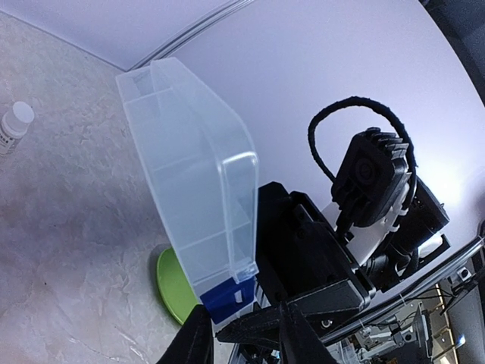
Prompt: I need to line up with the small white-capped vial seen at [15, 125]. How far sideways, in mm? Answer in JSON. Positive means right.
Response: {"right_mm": -227}

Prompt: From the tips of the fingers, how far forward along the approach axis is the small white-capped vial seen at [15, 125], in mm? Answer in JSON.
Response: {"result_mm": 138}

